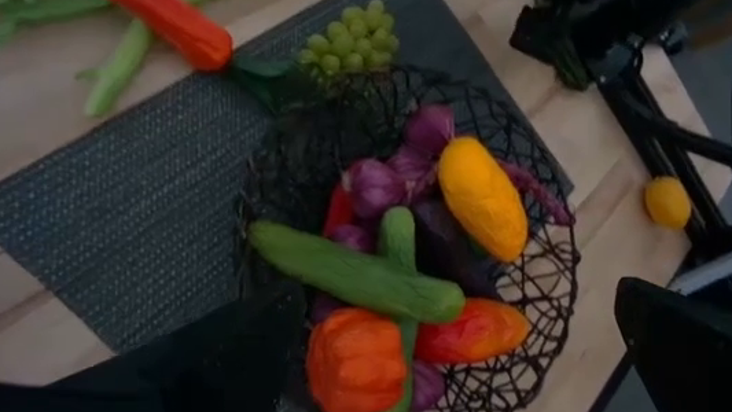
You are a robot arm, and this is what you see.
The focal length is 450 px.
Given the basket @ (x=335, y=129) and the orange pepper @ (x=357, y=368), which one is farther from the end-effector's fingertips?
The basket.
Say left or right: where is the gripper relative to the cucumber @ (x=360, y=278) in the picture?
Right.
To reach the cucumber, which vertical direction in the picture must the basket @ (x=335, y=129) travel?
Down.
